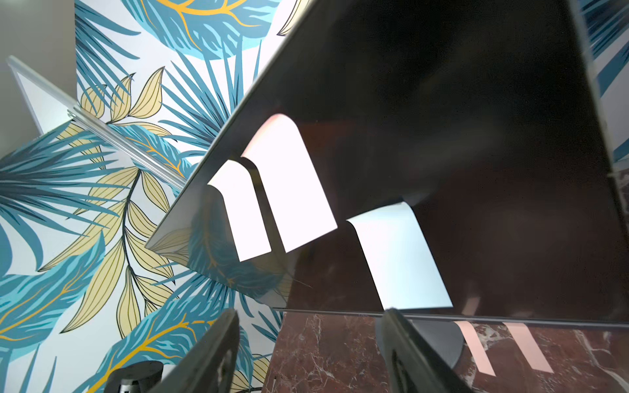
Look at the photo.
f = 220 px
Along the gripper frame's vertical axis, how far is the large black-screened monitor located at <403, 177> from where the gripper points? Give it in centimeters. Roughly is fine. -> Up: 3 cm
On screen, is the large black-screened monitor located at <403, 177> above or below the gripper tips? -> Above
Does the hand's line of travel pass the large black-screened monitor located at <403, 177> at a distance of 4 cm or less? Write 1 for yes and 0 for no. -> 0
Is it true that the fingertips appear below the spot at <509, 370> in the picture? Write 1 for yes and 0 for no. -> 0
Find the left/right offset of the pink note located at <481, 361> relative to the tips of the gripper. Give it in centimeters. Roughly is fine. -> Right: 22 cm
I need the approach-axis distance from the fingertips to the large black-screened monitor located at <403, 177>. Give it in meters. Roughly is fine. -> 0.07 m
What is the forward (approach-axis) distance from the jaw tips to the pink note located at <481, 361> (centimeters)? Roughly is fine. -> 11 cm
